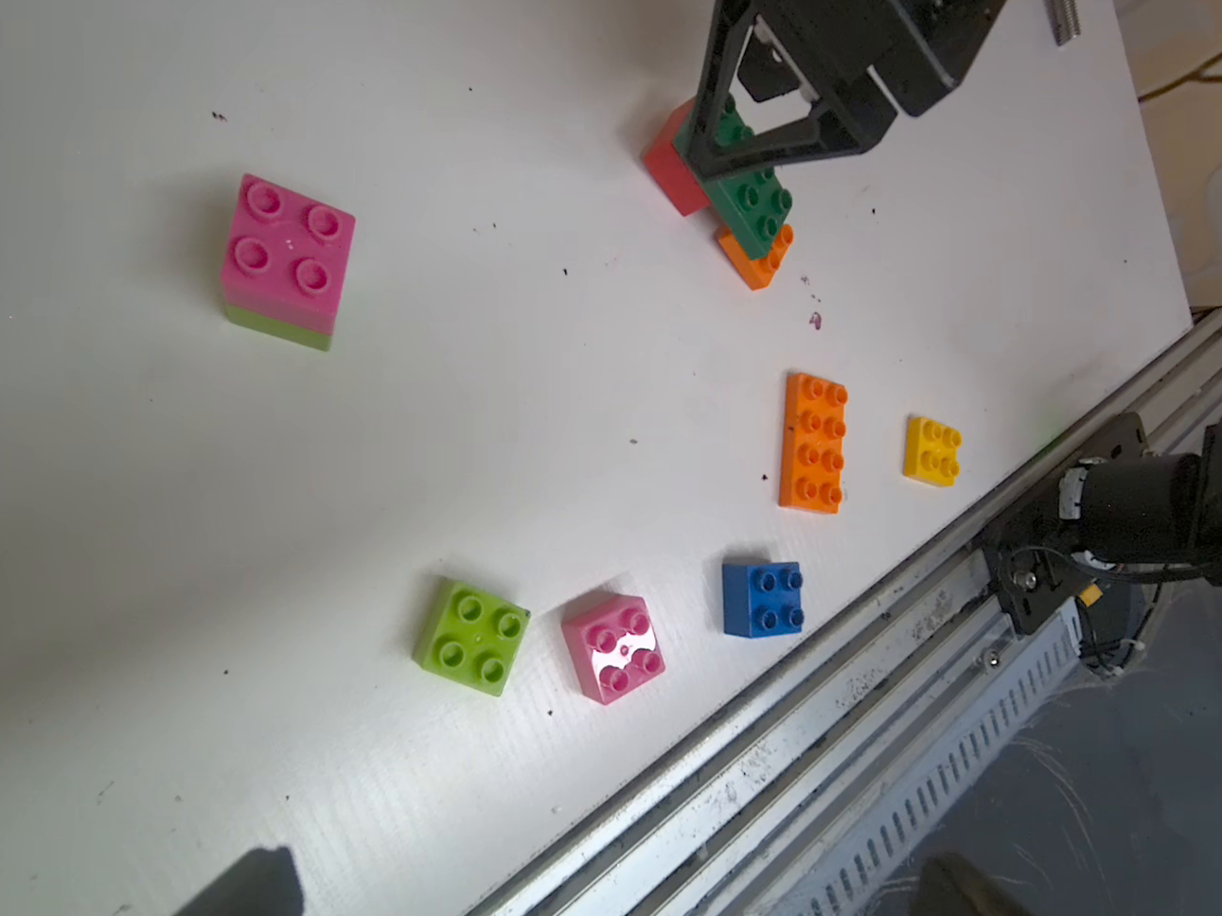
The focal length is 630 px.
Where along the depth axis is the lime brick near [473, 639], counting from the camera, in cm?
Relative to the camera, the lime brick near [473, 639] sits at a depth of 22.8 centimeters.
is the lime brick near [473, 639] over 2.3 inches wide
Nope.
